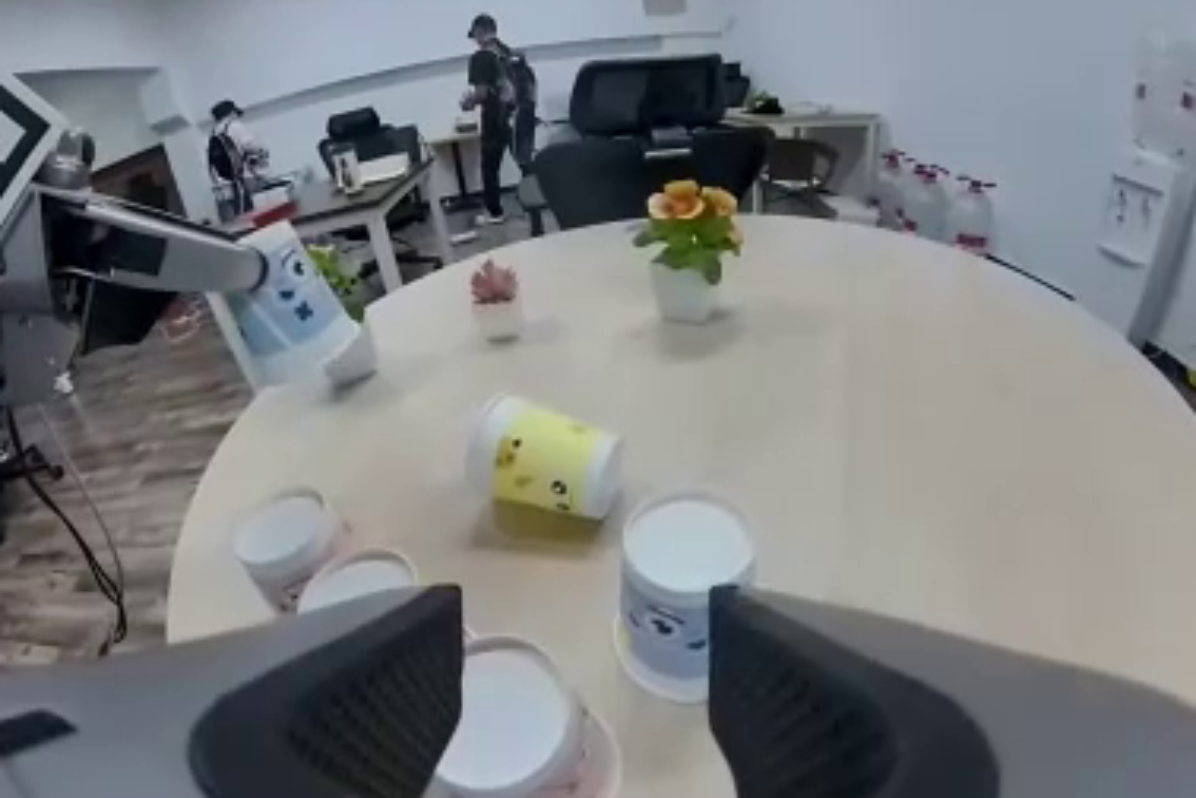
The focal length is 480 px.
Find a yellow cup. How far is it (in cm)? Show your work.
Location: (539, 457)
Edge pixels: (474, 442), (619, 471)
Size in pixels = sqrt((619 - 474)**2 + (471 - 442)**2) = 148 px
Actual size ~ 9.0 cm
Depth = focal length * actual size / size in pixels = 480 * 9.0 / 148 = 29.2 cm
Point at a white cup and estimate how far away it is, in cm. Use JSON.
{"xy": [685, 543], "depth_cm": 18.1}
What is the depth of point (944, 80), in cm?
210.4
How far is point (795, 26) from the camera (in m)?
3.249
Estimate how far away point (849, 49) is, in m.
2.767
